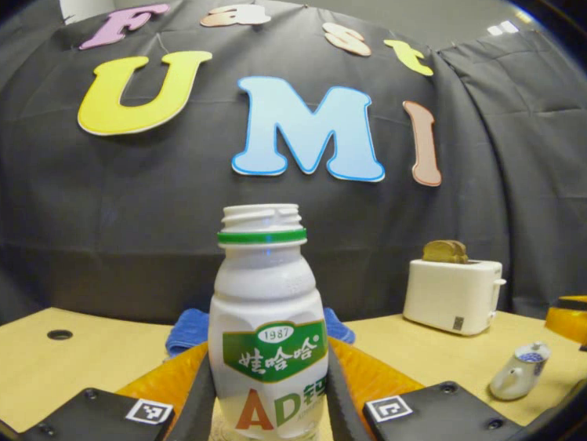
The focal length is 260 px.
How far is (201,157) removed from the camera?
19.30 inches

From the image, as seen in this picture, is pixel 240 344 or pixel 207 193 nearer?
pixel 240 344

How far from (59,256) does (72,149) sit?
29.9 cm

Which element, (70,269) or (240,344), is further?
(70,269)

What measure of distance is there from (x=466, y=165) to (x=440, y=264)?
1.756 feet

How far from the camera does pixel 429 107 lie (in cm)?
71.5

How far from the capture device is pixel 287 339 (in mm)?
87

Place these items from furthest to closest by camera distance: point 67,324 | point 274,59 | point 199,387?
point 274,59
point 67,324
point 199,387

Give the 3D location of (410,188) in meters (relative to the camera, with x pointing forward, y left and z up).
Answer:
(0.634, -0.323, 0.100)

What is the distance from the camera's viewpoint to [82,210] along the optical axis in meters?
0.411

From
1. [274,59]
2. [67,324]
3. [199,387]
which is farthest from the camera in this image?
[274,59]

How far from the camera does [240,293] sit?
0.296ft

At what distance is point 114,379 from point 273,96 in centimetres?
71.5

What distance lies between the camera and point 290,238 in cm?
9.9

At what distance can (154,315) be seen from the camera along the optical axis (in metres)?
0.461

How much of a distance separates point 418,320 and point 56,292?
2.949ft

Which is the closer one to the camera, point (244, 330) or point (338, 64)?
point (244, 330)

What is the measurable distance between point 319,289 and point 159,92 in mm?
663

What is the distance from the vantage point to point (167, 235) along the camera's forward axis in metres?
0.463

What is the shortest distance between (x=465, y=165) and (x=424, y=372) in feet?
2.584

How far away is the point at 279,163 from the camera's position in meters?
0.522

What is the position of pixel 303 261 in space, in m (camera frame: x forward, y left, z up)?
(0.107, -0.005, -0.020)

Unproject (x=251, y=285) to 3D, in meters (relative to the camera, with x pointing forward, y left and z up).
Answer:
(0.091, 0.016, -0.028)
